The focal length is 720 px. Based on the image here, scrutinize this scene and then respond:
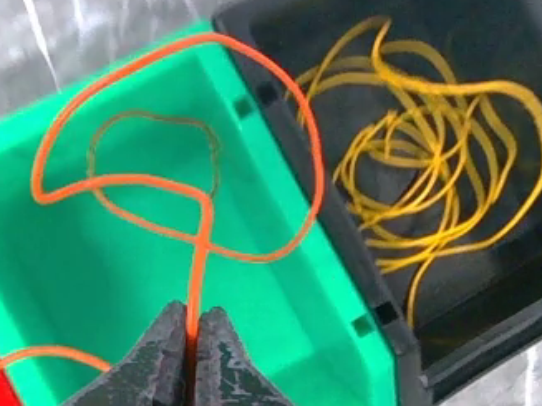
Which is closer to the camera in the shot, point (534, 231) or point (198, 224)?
point (198, 224)

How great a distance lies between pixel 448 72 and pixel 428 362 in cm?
13.5

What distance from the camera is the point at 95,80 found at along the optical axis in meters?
0.244

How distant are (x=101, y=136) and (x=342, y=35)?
112mm

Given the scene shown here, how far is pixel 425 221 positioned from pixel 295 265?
0.093 metres

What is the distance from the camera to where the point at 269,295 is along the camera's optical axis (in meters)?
0.328

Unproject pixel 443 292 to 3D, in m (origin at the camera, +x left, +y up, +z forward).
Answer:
(-0.081, -0.043, 0.344)

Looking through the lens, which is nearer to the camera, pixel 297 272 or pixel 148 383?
pixel 148 383

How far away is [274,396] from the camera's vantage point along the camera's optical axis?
0.094 m

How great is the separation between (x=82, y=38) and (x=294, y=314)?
0.525 ft

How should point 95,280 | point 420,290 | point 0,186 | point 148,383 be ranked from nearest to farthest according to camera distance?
point 148,383, point 0,186, point 95,280, point 420,290

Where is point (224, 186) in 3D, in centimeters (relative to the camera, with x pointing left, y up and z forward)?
(2.2, 0.7, 32.8)

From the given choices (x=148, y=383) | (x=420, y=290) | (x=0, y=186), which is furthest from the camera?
(x=420, y=290)

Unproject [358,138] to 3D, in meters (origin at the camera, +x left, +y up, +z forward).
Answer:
(-0.040, 0.030, 0.336)

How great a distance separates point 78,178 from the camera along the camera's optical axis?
31.8 cm

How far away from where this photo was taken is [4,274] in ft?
0.868

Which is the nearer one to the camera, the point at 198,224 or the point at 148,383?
the point at 148,383

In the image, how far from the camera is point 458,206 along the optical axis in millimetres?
347

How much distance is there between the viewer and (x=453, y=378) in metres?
0.304

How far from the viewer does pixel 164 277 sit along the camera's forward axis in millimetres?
321

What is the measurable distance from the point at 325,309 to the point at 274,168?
0.191 feet

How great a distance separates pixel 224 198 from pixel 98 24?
0.327ft

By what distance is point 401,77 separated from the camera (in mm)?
316
